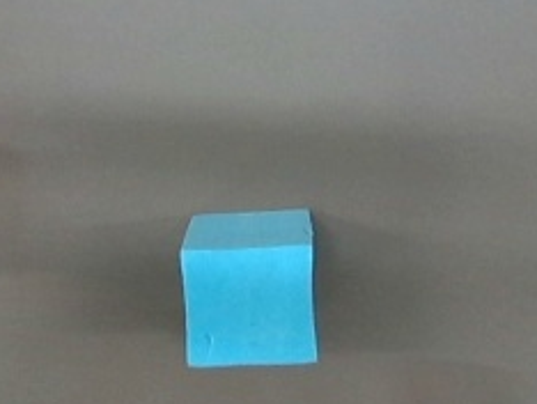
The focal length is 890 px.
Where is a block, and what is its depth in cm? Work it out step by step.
Position in the image: (246, 260)
Edge pixels: (246, 211), (251, 362)
Size in pixels = sqrt((251 - 246)^2 + (362 - 211)^2) = 151 px
Actual size: about 7.6 cm
Depth = focal length * actual size / size in pixels = 890 * 7.6 / 151 = 44.8 cm
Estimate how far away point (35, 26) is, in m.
0.455
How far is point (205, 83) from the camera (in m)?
0.456
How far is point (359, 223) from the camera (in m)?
0.466
